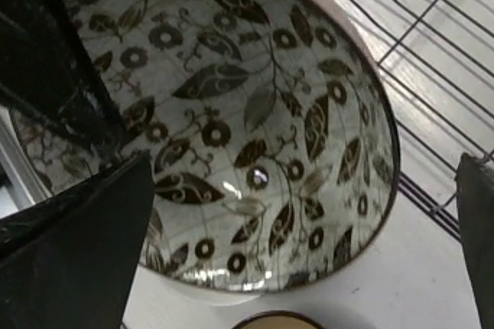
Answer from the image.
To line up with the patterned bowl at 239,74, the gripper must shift left.
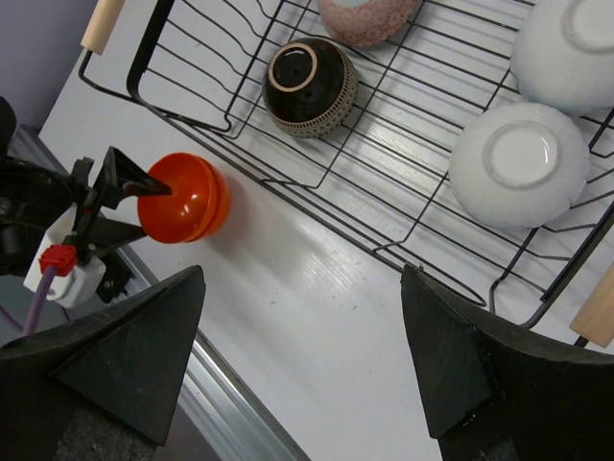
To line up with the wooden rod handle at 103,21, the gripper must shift left.
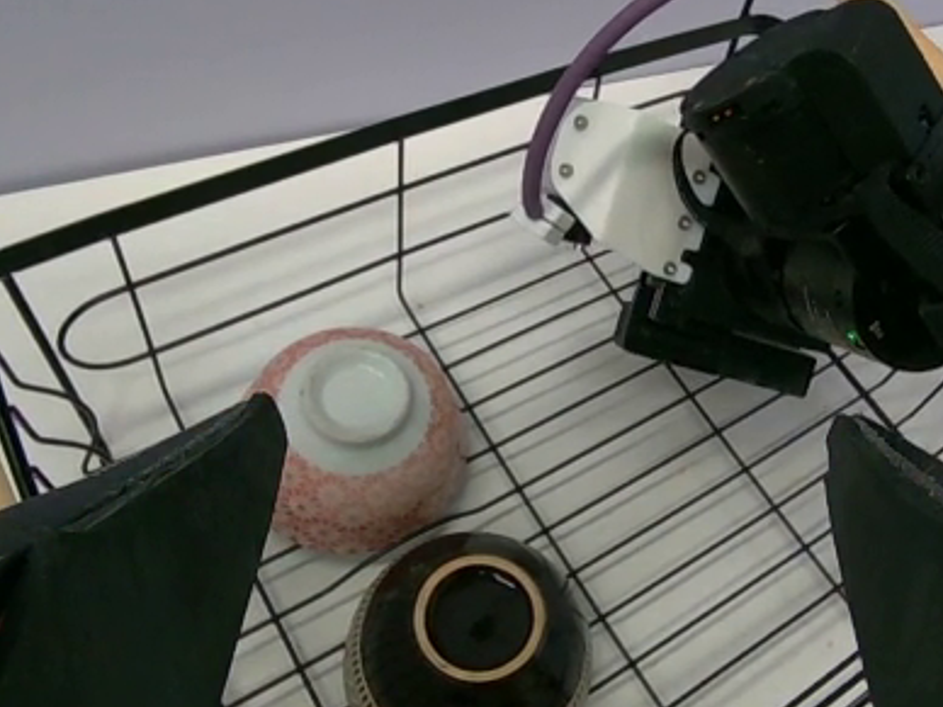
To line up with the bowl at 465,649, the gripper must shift left.
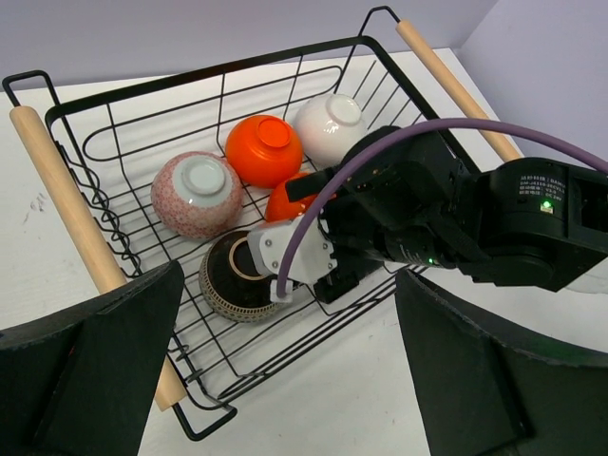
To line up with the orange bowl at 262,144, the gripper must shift left.
